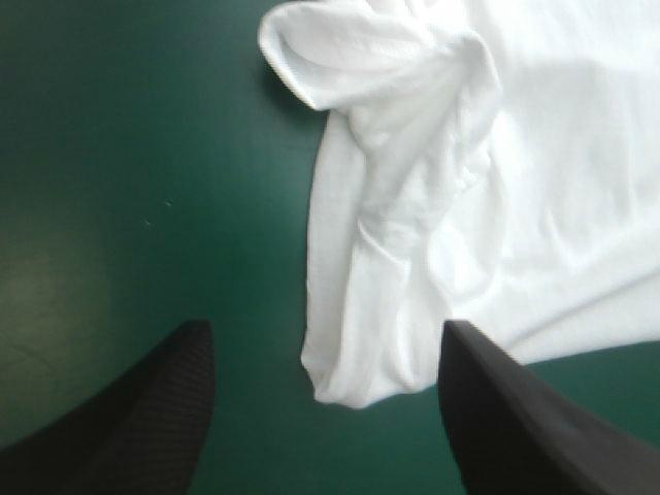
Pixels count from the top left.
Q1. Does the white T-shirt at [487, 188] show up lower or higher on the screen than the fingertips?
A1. higher

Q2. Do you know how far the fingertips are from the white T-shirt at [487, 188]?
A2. approximately 7.0 inches

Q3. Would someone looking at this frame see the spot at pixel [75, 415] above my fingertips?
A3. no

